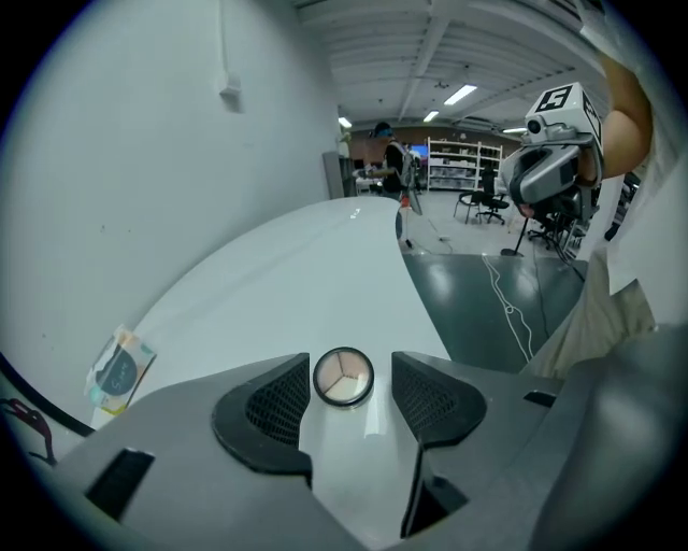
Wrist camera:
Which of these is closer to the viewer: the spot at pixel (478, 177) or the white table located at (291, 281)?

the white table located at (291, 281)

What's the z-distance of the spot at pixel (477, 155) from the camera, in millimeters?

around 3449 millimeters

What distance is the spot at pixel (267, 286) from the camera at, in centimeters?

around 24.8 centimeters

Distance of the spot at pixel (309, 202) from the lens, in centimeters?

around 105.7 centimeters

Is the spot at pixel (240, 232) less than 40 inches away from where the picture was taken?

yes

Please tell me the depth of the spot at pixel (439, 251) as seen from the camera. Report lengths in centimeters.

around 195.4 centimeters

